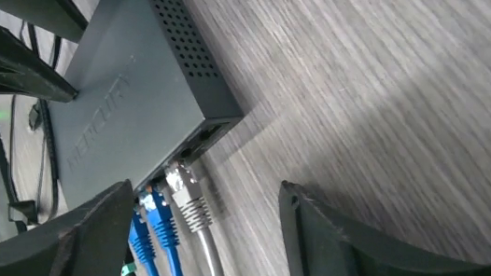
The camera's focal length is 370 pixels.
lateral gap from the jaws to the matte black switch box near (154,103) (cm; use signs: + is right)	-2.5
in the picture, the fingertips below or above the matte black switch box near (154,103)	below
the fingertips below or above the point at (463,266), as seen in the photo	above
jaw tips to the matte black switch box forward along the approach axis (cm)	4.5
